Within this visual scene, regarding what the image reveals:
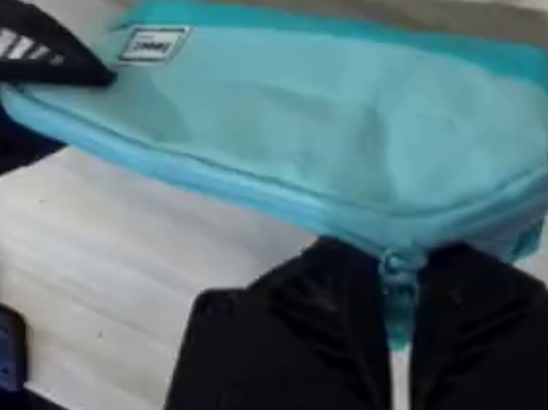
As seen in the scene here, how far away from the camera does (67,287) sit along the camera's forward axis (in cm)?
49.7

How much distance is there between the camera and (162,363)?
0.48 metres

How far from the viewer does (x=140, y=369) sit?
497 millimetres

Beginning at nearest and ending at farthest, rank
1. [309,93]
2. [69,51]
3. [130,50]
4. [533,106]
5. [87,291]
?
[533,106] < [309,93] < [69,51] < [130,50] < [87,291]

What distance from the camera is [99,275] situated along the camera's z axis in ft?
1.57

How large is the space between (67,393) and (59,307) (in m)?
0.08

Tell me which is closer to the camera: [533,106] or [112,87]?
[533,106]

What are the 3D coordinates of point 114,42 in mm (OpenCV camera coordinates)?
(-65, -68, 315)

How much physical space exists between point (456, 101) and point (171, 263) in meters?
0.26

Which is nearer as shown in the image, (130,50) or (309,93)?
(309,93)

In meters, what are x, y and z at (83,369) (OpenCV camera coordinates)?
(-0.129, 0.114, 0.527)

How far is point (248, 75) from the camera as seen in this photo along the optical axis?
0.26m

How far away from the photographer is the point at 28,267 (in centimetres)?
50.8

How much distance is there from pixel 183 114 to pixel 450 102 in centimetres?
9.9

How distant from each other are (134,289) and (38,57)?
215mm

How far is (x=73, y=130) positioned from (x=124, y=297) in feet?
0.71

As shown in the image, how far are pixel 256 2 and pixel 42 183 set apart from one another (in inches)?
7.84

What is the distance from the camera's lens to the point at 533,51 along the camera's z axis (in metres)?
0.23

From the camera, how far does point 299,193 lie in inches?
8.48

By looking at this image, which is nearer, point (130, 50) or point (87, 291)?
point (130, 50)

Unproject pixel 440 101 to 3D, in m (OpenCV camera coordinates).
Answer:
(0.052, -0.033, 0.220)

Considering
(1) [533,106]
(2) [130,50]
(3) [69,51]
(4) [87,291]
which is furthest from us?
(4) [87,291]

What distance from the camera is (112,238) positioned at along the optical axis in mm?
457
